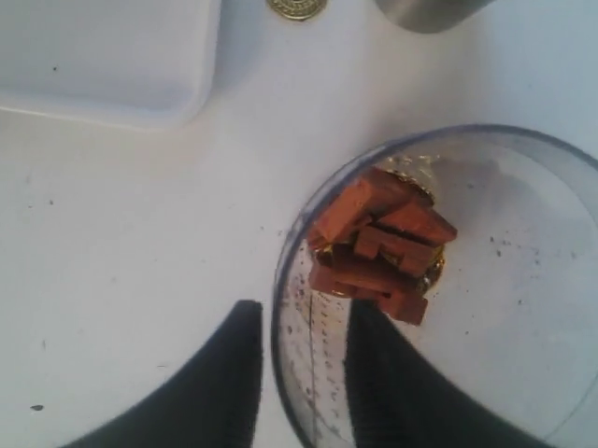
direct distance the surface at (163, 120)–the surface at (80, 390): 6 in
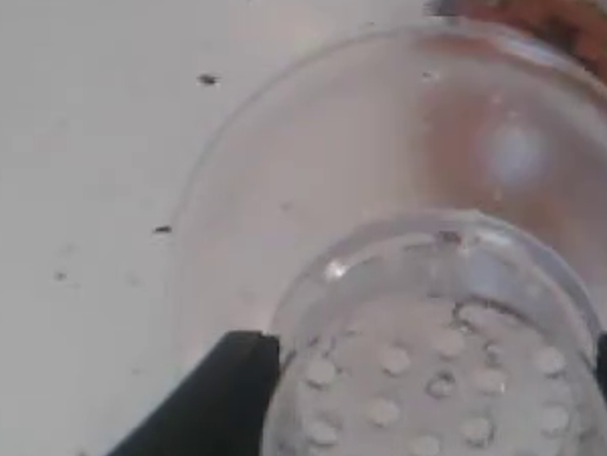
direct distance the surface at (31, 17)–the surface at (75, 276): 4 in
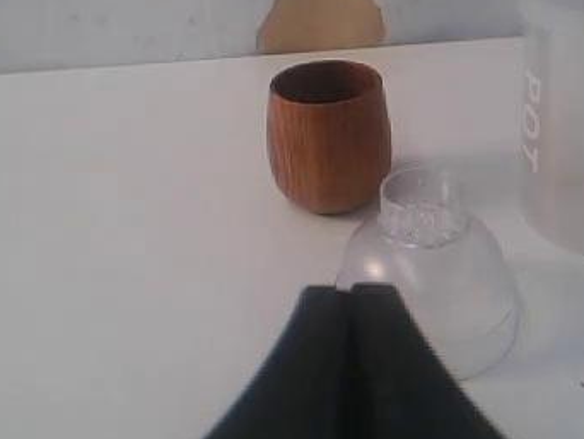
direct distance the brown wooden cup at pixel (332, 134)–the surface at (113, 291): 6 in
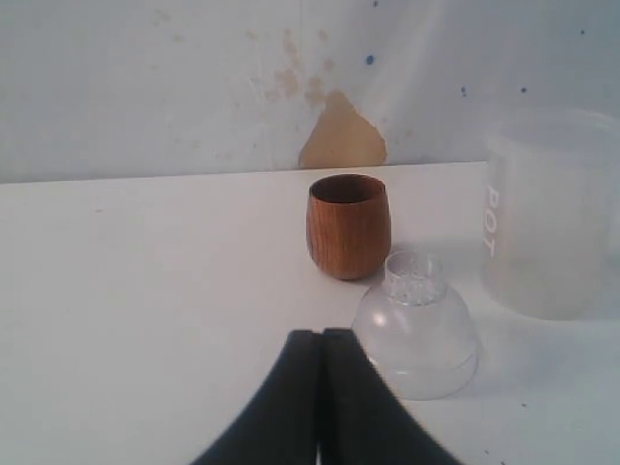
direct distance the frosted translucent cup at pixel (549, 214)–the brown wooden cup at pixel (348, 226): 6 in
